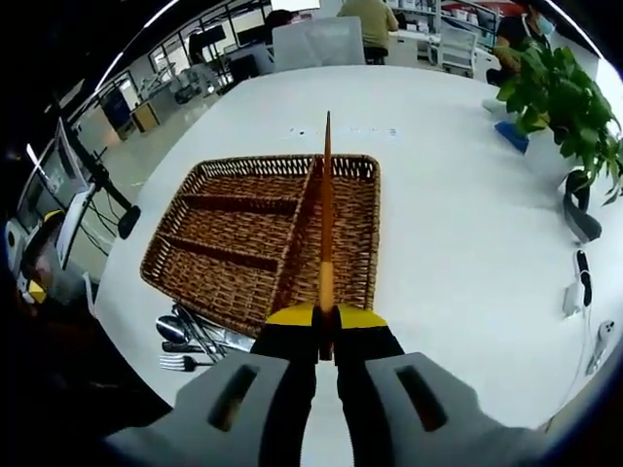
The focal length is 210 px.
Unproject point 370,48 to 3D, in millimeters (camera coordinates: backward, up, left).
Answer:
(-1539, 1728, -489)

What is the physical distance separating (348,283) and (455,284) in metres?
0.139

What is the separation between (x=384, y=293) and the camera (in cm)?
22.4

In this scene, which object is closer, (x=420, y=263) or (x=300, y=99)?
(x=420, y=263)

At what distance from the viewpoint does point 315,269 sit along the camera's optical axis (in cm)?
25.0

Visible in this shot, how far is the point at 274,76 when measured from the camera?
0.788 m

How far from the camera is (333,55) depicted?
0.759 meters

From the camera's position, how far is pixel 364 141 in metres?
0.385

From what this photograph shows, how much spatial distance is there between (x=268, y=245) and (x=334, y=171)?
15.4 centimetres

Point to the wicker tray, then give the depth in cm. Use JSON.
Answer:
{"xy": [223, 282], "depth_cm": 25.6}

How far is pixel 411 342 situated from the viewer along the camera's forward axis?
0.184 metres

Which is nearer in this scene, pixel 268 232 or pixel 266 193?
pixel 268 232

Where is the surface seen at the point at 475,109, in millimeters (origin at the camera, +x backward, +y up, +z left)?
(-437, 330, -469)

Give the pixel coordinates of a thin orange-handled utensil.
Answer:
(326,223)

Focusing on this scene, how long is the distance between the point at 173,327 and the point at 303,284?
0.686 ft

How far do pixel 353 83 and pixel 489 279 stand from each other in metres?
0.672

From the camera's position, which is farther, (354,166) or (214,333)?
(354,166)

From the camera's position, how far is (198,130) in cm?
58.2

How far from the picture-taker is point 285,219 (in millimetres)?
298
